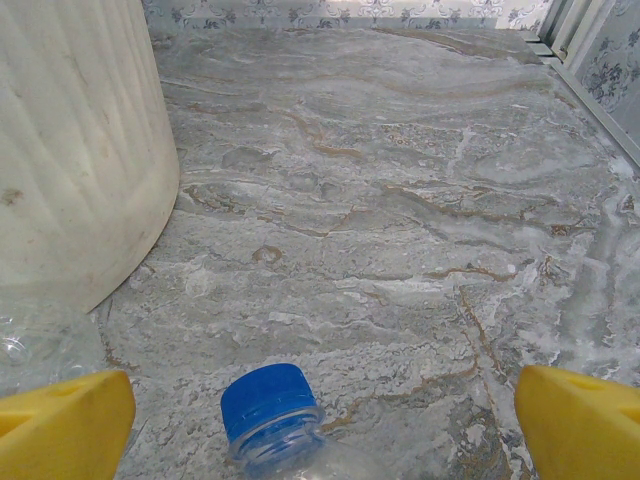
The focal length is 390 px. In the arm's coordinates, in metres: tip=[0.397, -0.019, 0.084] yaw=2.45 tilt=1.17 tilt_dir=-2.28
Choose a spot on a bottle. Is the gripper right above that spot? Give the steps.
Bottle: pixel (272, 414)
Going straight down, the gripper lands at: (322, 435)
Offset right in the image ≈ -0.015 m
Offset up in the image ≈ 0.004 m
Image right, in the arm's axes = (cos(yaw), sin(yaw)) = (cos(2.45), sin(2.45)) = (-0.770, 0.638)
Image up, in the arm's axes = (-sin(yaw), cos(yaw)) = (-0.638, -0.770)
Move = offset right · image right + offset up · image up = -0.015 · (-0.770, 0.638) + 0.004 · (-0.638, -0.770) = (0.009, -0.013) m
New position = tip + move = (0.397, -0.019) + (0.009, -0.013) = (0.406, -0.032) m
Distance to move = √(0.009² + (-0.013)²) = 0.016 m
Lined up (within 0.02 m)? 0.016 < 0.02, so yes
